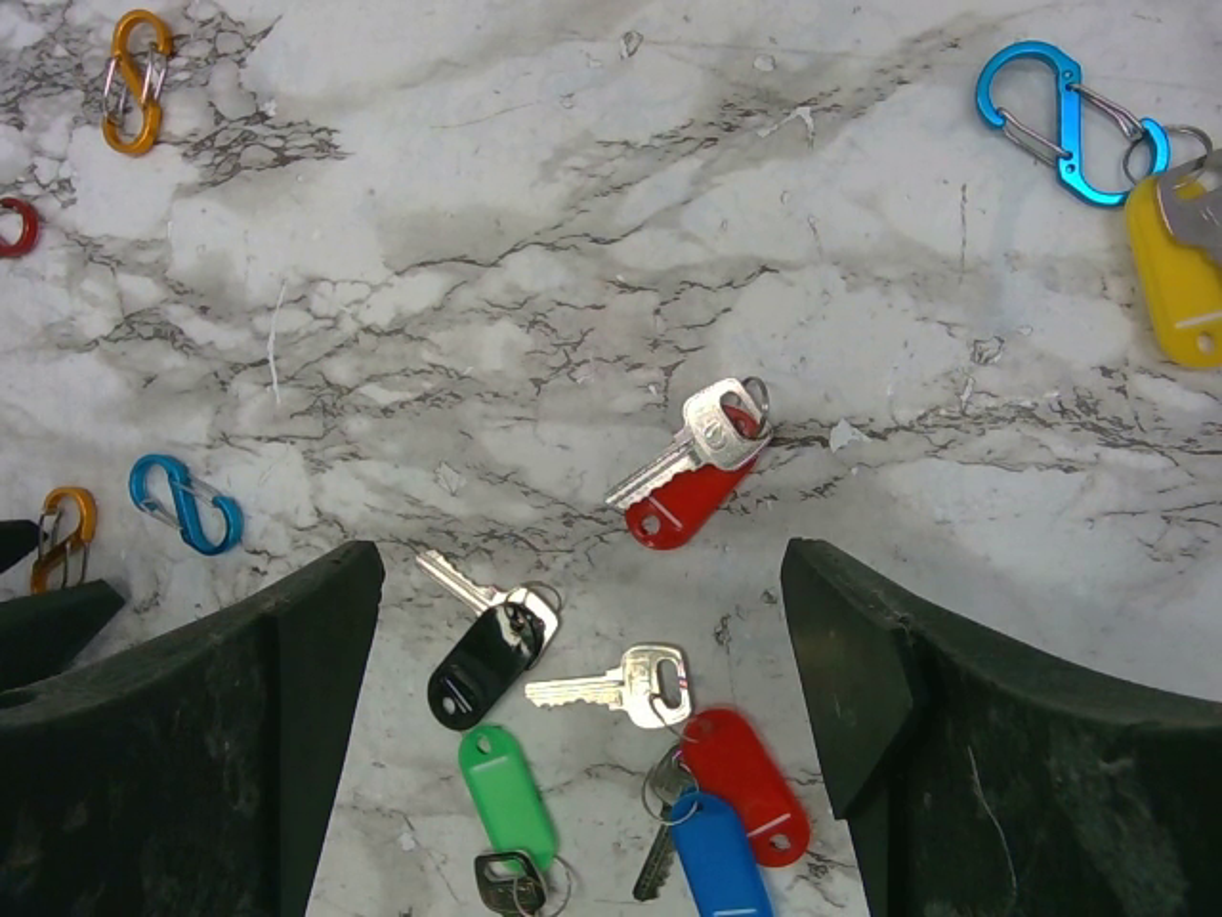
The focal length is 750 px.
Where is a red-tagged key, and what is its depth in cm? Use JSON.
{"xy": [732, 765], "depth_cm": 21.5}
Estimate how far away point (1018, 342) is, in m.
0.196
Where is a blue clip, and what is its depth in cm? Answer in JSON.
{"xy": [184, 491], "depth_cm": 27.0}
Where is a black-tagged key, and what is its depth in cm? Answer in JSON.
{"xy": [503, 640], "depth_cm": 23.4}
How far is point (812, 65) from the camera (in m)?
0.210
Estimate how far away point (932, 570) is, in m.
0.203
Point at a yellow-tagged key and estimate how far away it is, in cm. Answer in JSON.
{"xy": [1173, 214], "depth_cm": 17.9}
